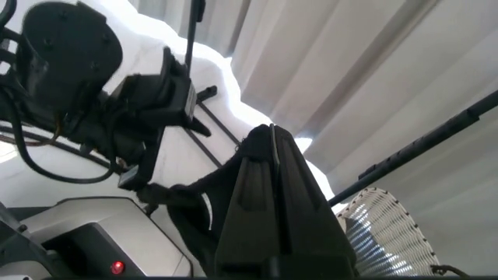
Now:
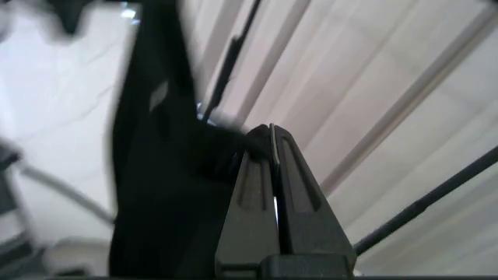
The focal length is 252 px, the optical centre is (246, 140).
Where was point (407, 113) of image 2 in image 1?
out of view
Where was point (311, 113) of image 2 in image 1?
[320, 11]
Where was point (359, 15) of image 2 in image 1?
out of view
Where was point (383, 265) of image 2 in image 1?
[405, 172]
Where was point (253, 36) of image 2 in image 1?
out of view
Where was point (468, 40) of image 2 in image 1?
out of view
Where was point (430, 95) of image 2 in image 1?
out of view
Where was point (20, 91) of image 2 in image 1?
out of view
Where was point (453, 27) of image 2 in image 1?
out of view
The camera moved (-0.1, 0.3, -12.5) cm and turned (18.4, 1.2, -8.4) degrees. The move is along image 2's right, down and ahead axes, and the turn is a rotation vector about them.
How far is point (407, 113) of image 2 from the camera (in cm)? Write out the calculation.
Match in image 1: out of view, so can't triangulate
Depth by eye ≈ 86.4 cm
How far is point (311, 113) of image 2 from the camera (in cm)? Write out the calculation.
Match in image 1: (320, 11)
Lens distortion: small
Without the rotation = (320, 11) rotated by (-18.4, -1.2, 8.4) degrees = (318, 112)
Disparity in x = 318 − 311 = 7 px, too small to triangulate
Depth by eye ≈ 111.5 cm
